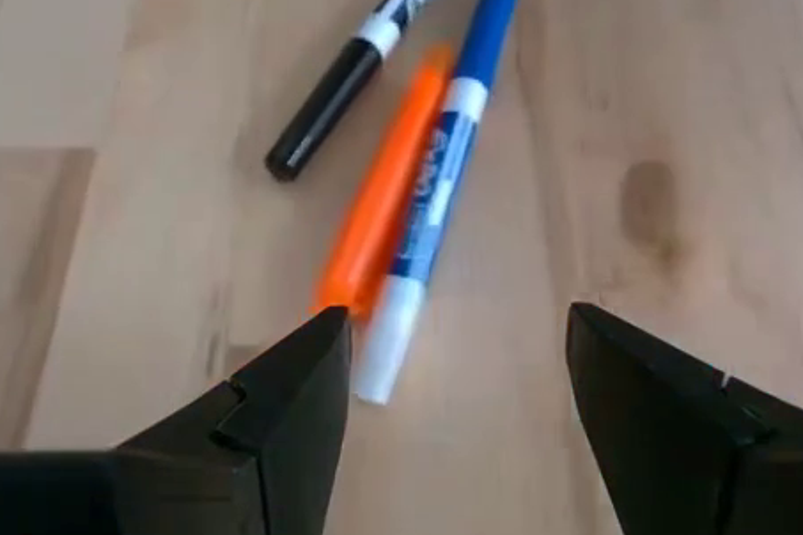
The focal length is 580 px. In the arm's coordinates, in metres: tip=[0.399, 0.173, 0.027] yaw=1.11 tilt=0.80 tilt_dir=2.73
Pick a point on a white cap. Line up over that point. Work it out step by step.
White cap: at (403, 296)
Going straight down, the gripper lands at: (464, 362)
Error right in the picture ≈ -0.015 m
Error up in the picture ≈ 0.014 m
Picture right, in the arm's axes = (cos(yaw), sin(yaw)) = (cos(1.11), sin(1.11)) = (0.445, 0.896)
Picture up, in the arm's axes = (-sin(yaw), cos(yaw)) = (-0.896, 0.445)
Move = error right × picture right + error up × picture up = -0.015 × (0.445, 0.896) + 0.014 × (-0.896, 0.445) = (-0.019, -0.007) m
Target = tip + move = (0.399, 0.173) + (-0.019, -0.007) = (0.380, 0.166) m
Distance to move = √((-0.019)² + (-0.007)²) = 0.02025 m
Already lined up (within 0.02 m)? 0.02025 ≥ 0.02, so no
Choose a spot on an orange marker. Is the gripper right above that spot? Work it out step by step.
Orange marker: at (358, 257)
Going straight down, the gripper lands at: (464, 362)
Error right in the picture ≈ -0.025 m
Error up in the picture ≈ 0.023 m
Picture right, in the arm's axes = (cos(yaw), sin(yaw)) = (cos(1.11), sin(1.11)) = (0.445, 0.896)
Picture up, in the arm's axes = (-sin(yaw), cos(yaw)) = (-0.896, 0.445)
Move = error right × picture right + error up × picture up = -0.025 × (0.445, 0.896) + 0.023 × (-0.896, 0.445) = (-0.032, -0.012) m
Target = tip + move = (0.399, 0.173) + (-0.032, -0.012) = (0.367, 0.161) m
Distance to move = √((-0.032)² + (-0.012)²) = 0.034 m
Lined up (within 0.02 m)? 0.034 ≥ 0.02, so no
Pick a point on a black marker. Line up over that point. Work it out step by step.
Black marker: at (367, 50)
Going straight down, the gripper lands at: (464, 362)
Error right in the picture ≈ -0.025 m
Error up in the picture ≈ 0.086 m
Picture right, in the arm's axes = (cos(yaw), sin(yaw)) = (cos(1.11), sin(1.11)) = (0.445, 0.896)
Picture up, in the arm's axes = (-sin(yaw), cos(yaw)) = (-0.896, 0.445)
Move = error right × picture right + error up × picture up = -0.025 × (0.445, 0.896) + 0.086 × (-0.896, 0.445) = (-0.088, 0.016) m
Target = tip + move = (0.399, 0.173) + (-0.088, 0.016) = (0.311, 0.189) m
Distance to move = √((-0.088)² + 0.016²) = 0.089 m
Already lined up (within 0.02 m)? 0.089 ≥ 0.02, so no
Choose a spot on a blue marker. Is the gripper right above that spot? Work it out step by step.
Blue marker: at (465, 101)
Going straight down, the gripper lands at: (464, 362)
Error right in the picture ≈ 0.003 m
Error up in the picture ≈ 0.068 m
Picture right, in the arm's axes = (cos(yaw), sin(yaw)) = (cos(1.11), sin(1.11)) = (0.445, 0.896)
Picture up, in the arm's axes = (-sin(yaw), cos(yaw)) = (-0.896, 0.445)
Move = error right × picture right + error up × picture up = 0.003 × (0.445, 0.896) + 0.068 × (-0.896, 0.445) = (-0.060, 0.033) m
Target = tip + move = (0.399, 0.173) + (-0.060, 0.033) = (0.339, 0.206) m
Distance to move = √((-0.060)² + 0.033²) = 0.068 m
Lined up (within 0.02 m)? 0.068 ≥ 0.02, so no
